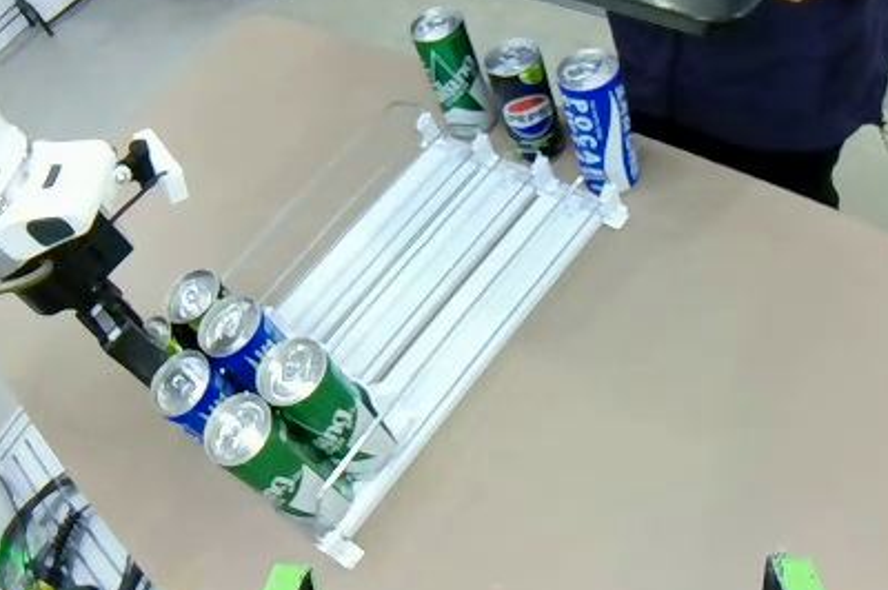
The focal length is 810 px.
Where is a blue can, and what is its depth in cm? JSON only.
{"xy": [591, 87], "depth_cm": 61.6}
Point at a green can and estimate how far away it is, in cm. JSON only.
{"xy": [438, 32], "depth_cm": 70.0}
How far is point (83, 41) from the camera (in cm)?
298.0
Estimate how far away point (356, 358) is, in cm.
67.4
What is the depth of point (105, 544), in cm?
79.7
